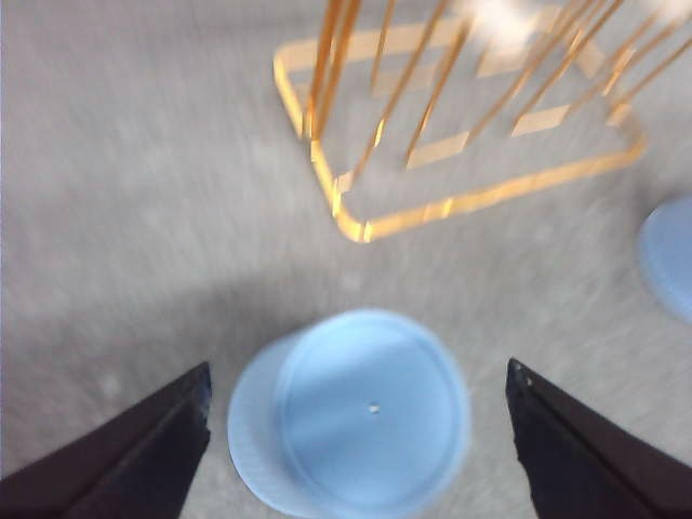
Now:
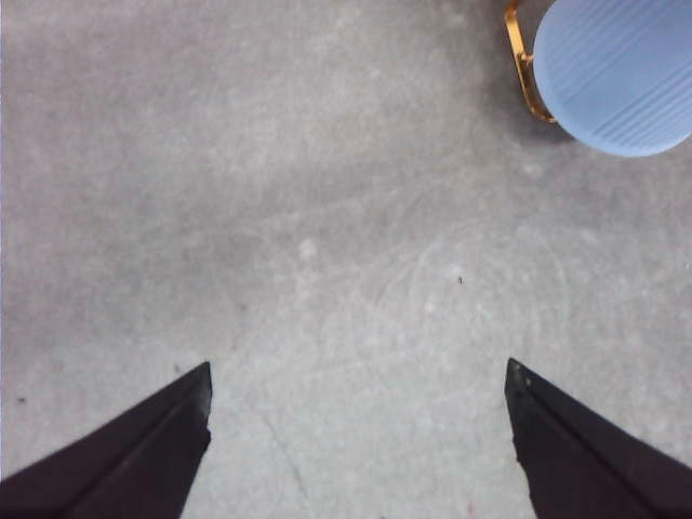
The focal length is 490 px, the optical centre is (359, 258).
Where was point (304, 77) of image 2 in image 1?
[113, 210]
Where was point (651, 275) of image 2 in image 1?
[475, 375]
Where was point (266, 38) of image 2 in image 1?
[74, 176]
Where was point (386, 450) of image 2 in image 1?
out of view
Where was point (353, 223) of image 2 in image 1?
[165, 353]
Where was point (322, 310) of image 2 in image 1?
hidden
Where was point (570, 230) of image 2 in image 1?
hidden
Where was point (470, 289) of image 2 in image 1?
hidden
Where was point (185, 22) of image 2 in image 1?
out of view
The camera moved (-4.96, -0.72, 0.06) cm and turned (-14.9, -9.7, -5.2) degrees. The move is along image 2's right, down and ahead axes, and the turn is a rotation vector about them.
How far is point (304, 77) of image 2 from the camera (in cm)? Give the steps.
Match in image 1: (113, 210)
Lens distortion: small
Without the rotation = (113, 210) rotated by (14.9, 9.7, 5.2) degrees = (209, 64)
Parallax in x = 209 − 304 = -95 px
Pixels from centre = 209 − 359 = -150 px
Depth = (focal length × move right − pixels from centre × move ahead) / parallax = (490 × (-4.96) − (-150) × 0.06) / (-95) = (-2430.4 − (-9)) / (-95) = -2421.4 / (-95) = 25.5 cm
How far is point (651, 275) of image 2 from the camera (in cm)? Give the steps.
Match in image 1: (475, 375)
Lens distortion: small
Without the rotation = (475, 375) rotated by (14.9, 9.7, 5.2) degrees = (556, 262)
Parallax in x = 556 − 651 = -95 px
Pixels from centre = 556 − 359 = 197 px
Depth = (focal length × move right − pixels from centre × move ahead) / parallax = (490 × (-4.96) − 197 × 0.06) / (-95) = (-2430.4 − 11.82) / (-95) = -2442.22 / (-95) = 25.7 cm
